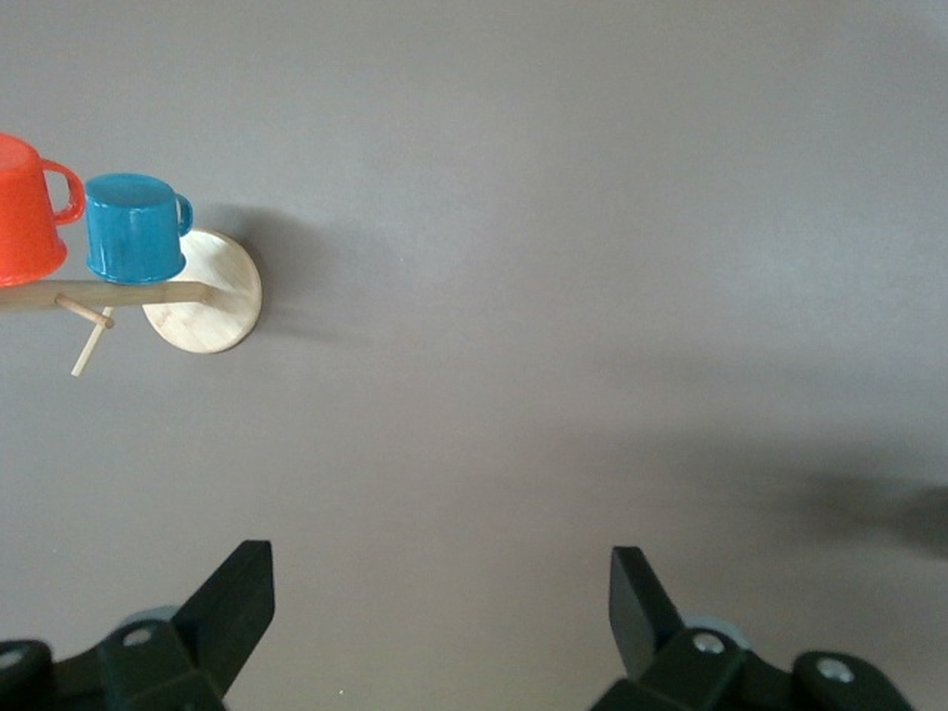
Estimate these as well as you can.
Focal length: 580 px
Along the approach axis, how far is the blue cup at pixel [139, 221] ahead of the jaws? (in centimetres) 30.2
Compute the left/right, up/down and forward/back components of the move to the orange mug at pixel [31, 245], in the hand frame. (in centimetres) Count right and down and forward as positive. -26.1, -11.7, 19.2
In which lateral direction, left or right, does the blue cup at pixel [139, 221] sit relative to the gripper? left
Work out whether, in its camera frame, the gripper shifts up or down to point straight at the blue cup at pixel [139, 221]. up
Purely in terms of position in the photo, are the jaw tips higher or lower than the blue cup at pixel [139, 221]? lower
